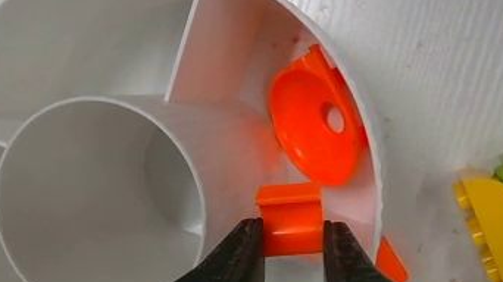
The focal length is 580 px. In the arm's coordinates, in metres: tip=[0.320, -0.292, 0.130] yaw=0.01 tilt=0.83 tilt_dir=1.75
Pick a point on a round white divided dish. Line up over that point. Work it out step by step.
Round white divided dish: pixel (102, 138)
Where the gripper would land: (291, 232)
Gap right in the picture ≈ -0.069 m
Gap up in the picture ≈ 0.024 m
Picture right, in the arm's axes = (cos(yaw), sin(yaw)) = (cos(0.01), sin(0.01)) = (1.000, 0.010)
Picture up, in the arm's axes = (-sin(yaw), cos(yaw)) = (-0.010, 1.000)
Move = gap right × picture right + gap up × picture up = -0.069 × (1.000, 0.010) + 0.024 × (-0.010, 1.000) = (-0.069, 0.023) m
Target = tip + move = (0.320, -0.292) + (-0.069, 0.023) = (0.251, -0.269) m
Distance to move = √((-0.069)² + 0.023²) = 0.073 m
Lined up before the move (within 0.02 m)? 0.073 ≥ 0.02, so no
